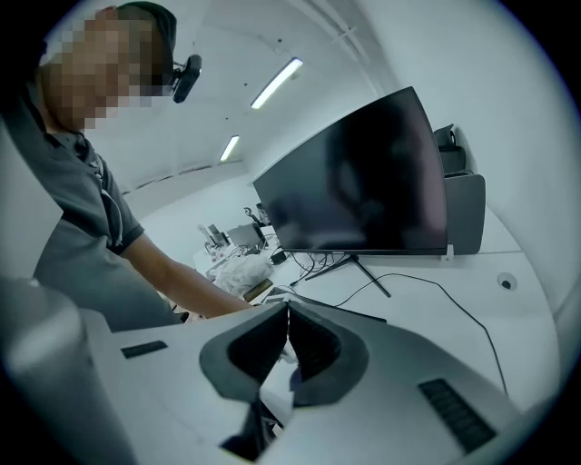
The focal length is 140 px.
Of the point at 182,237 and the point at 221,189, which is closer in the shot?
the point at 182,237

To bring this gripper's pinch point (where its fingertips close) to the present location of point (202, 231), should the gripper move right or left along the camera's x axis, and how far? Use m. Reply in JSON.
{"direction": "left", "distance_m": 1.719}

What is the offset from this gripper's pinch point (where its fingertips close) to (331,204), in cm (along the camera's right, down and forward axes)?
(12.8, -13.6, 27.3)

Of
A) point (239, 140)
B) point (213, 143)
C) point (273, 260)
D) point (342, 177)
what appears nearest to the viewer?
point (342, 177)

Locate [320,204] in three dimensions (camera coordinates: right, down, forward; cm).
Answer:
(9.5, -8.7, 40.6)

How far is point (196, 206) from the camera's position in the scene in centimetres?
364.2

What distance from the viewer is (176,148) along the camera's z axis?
240.1 cm

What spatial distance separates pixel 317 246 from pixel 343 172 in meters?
0.284

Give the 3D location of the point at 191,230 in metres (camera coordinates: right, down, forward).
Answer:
(-2.890, -0.095, 3.507)

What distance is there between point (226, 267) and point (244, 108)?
3439mm

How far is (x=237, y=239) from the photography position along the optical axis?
4.837 feet

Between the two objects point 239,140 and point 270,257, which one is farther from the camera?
point 239,140

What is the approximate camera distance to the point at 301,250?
0.582 m

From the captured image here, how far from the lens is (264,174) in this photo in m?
0.505

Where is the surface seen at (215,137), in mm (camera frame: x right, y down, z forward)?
(-1928, -2495, 2875)

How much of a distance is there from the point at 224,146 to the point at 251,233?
12.643 ft

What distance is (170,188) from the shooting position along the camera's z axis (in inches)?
125.80

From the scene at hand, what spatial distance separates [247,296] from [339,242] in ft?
1.631

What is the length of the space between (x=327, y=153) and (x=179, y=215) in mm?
4482

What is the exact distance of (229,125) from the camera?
2677mm

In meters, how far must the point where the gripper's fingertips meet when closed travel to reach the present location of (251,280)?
0.606

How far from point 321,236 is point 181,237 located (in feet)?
14.108

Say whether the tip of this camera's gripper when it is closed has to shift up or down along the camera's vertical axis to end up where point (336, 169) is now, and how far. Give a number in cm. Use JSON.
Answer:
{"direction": "up", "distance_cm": 21.6}

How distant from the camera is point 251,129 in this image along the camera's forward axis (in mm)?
3212

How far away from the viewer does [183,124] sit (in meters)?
1.896

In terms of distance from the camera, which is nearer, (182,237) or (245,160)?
(182,237)

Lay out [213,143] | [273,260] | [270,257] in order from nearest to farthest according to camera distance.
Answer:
[273,260] < [270,257] < [213,143]
